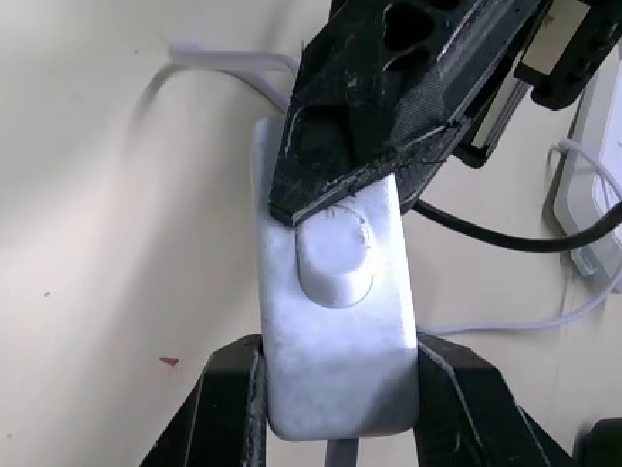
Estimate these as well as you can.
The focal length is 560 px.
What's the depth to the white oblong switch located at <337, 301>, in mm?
87 mm
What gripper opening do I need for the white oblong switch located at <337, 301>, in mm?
13 mm
